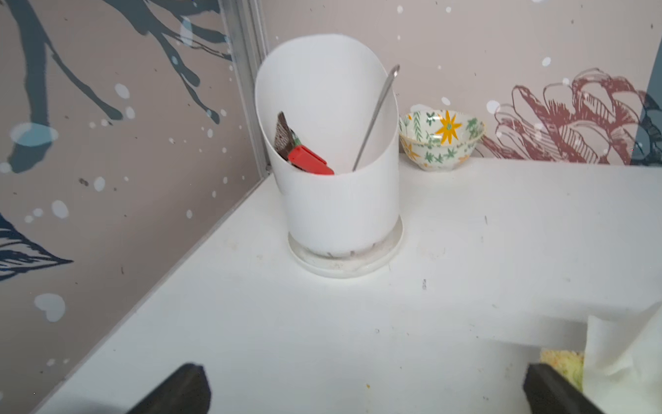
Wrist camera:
> Distance of the spot at [26, 341] from the lens? No need to be exact. Answer in a sentence.
The camera is separated from the spot at [26, 341] by 30 cm.
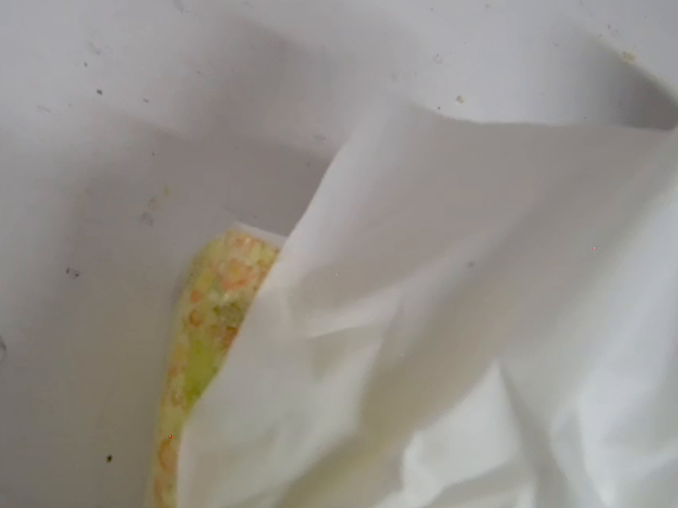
> Distance of the spot at [649, 18] from the lens? No need to be exact. Answer in a sentence.
The camera is separated from the spot at [649, 18] by 28 cm.
